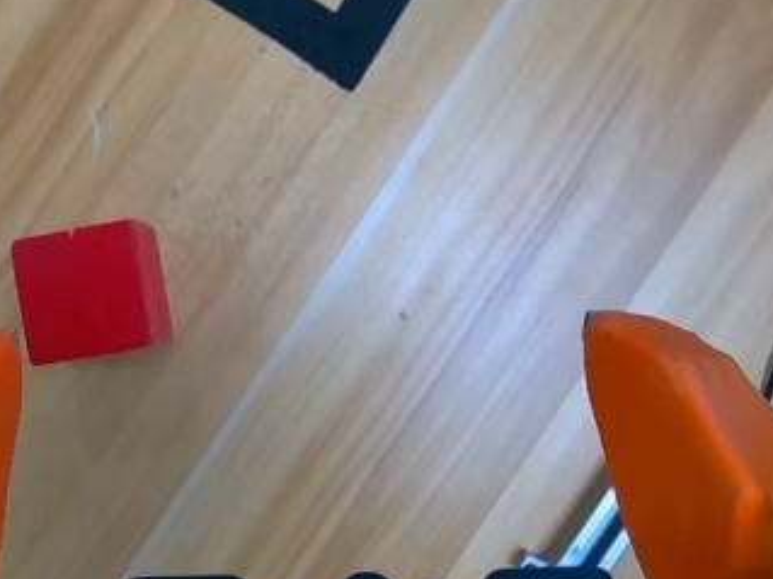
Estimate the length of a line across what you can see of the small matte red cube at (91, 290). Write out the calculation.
Real size ≈ 3.9 cm
Edges: (81, 230), (103, 354)
Size in pixels = sqrt((103 - 81)^2 + (354 - 230)^2) = 126 px
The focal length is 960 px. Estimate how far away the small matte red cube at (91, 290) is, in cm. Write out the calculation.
Depth = focal length * real size / size in pixels = 960 * 3.9 / 126 = 29.7 cm
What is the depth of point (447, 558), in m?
0.325
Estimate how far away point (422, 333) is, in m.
0.327
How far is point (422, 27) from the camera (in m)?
0.328
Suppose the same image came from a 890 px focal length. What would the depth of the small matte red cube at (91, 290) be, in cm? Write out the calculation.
Depth = focal length * real size / size in pixels = 890 * 3.9 / 126 = 27.5 cm
